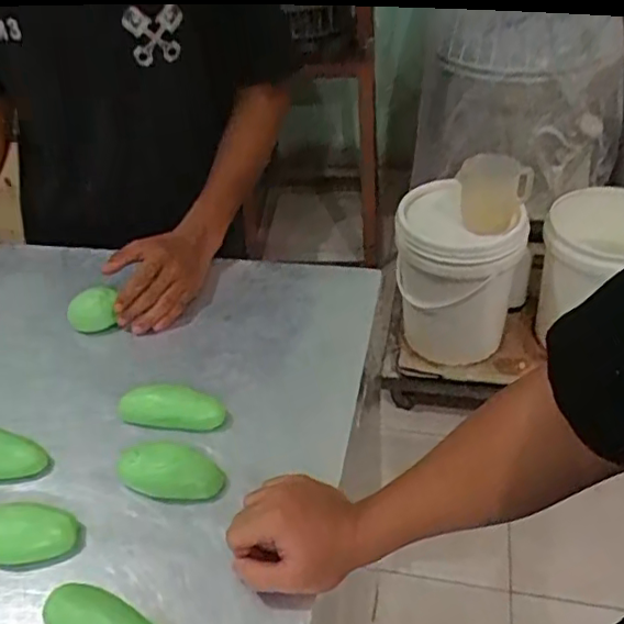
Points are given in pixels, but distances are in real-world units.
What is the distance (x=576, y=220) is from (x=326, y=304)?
1.021 m

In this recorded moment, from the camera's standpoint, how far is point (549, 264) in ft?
5.262

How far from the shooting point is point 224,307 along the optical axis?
30.95 inches

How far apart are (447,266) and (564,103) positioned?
0.478m

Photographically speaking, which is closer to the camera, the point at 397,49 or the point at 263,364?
the point at 263,364

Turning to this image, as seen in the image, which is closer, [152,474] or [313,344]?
[152,474]

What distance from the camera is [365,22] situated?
1.687 m

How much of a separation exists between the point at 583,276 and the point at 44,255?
1.255 m

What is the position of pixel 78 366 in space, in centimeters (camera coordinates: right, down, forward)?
(-27.1, 6.3, 75.1)

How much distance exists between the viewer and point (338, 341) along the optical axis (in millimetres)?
735

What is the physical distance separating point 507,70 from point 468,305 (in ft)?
1.815

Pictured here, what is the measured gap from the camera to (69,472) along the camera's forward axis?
628 mm

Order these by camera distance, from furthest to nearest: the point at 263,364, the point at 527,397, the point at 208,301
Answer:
1. the point at 208,301
2. the point at 263,364
3. the point at 527,397

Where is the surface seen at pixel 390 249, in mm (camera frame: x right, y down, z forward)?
(261, -206, 2143)

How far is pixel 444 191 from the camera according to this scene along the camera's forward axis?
5.053 feet

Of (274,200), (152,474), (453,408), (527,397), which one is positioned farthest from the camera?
(274,200)

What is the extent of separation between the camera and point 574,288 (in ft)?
5.194

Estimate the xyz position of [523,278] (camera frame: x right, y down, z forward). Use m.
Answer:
(0.551, -0.087, 1.682)

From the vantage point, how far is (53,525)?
0.561m

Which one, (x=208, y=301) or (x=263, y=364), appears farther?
(x=208, y=301)

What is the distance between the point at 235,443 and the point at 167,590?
15.2cm

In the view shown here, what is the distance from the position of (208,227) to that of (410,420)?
1.007 meters

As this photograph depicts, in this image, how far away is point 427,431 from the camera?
1714 millimetres
